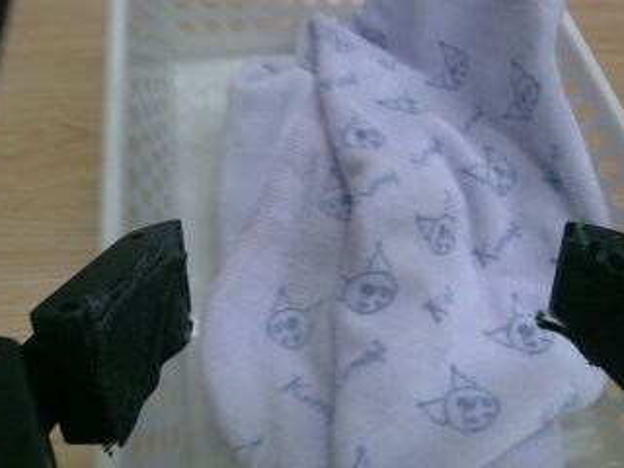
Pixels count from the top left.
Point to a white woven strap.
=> White woven strap not found
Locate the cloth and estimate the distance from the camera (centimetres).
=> (402,254), 16.6 centimeters
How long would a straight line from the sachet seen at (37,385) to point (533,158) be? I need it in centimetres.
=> Not in frame
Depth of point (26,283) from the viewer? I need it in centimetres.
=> 21.0 centimeters
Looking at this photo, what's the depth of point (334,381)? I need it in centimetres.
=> 15.4 centimeters
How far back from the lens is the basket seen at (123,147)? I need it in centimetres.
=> 15.3 centimeters
